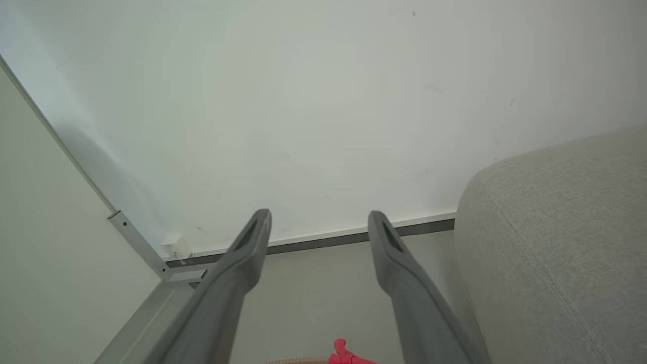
Prompt: What's the range from the camera to the surface at [154, 184]? Use centimetres.
Response: 88.4cm.

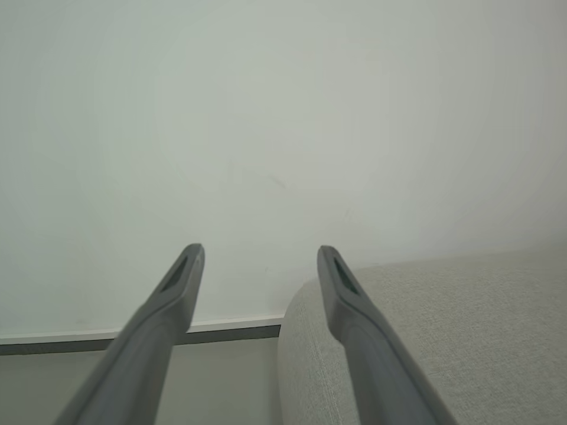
Prompt: What's the range from the camera to the surface at [48, 347]? Use centimetres.
Response: 72.0cm.

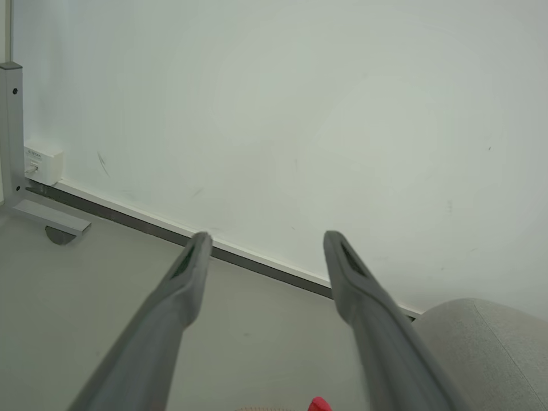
Prompt: What's the range from the camera to the surface at [32, 196]? Use centimetres.
Response: 69.7cm.

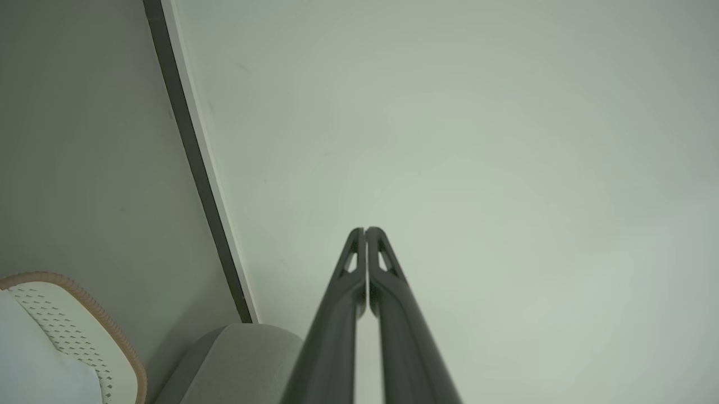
Prompt: What's the range from the camera to the surface at [159, 292]? Use centimetres.
Response: 62.2cm.

